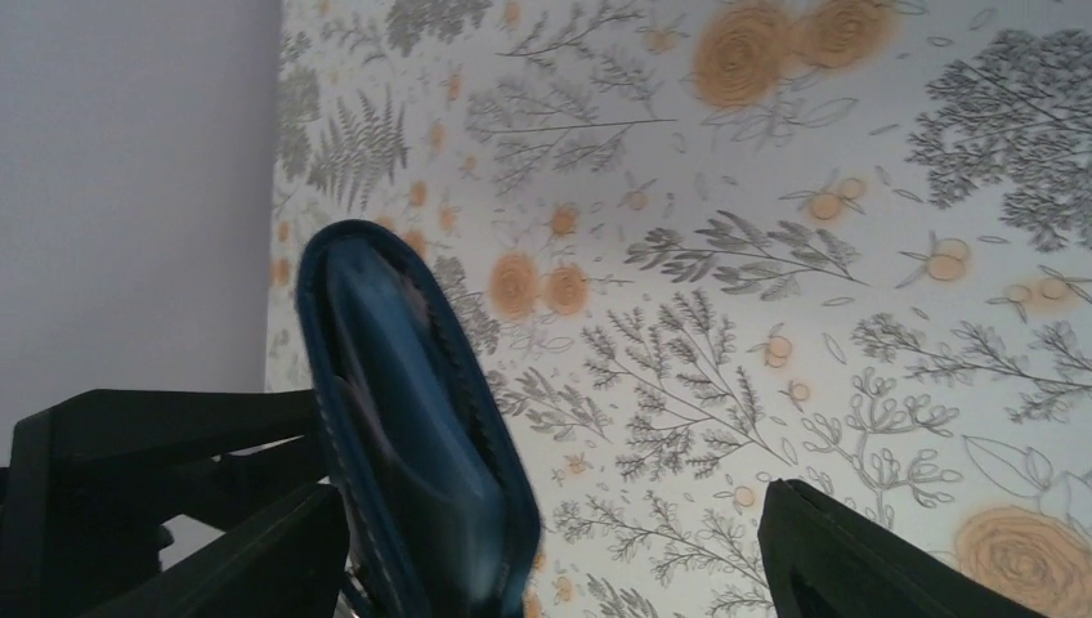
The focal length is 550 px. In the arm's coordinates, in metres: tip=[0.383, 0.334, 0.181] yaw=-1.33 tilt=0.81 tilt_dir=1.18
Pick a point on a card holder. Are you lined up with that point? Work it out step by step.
Card holder: pixel (426, 469)
Where the gripper would land if lowered straight down: (559, 510)
Gap right in the picture ≈ -0.011 m
Gap up in the picture ≈ 0.009 m
Picture right, in the arm's axes = (cos(yaw), sin(yaw)) = (cos(-1.33), sin(-1.33)) = (0.238, -0.971)
Picture up, in the arm's axes = (-sin(yaw), cos(yaw)) = (0.971, 0.238)
Move = gap right · picture right + gap up · picture up = -0.011 · (0.238, -0.971) + 0.009 · (0.971, 0.238) = (0.006, 0.013) m
New position = tip + move = (0.383, 0.334) + (0.006, 0.013) = (0.389, 0.347) m
Distance to move = √(0.006² + 0.013²) = 0.014 m
Lined up (within 0.02 m)? 0.014 < 0.02, so yes
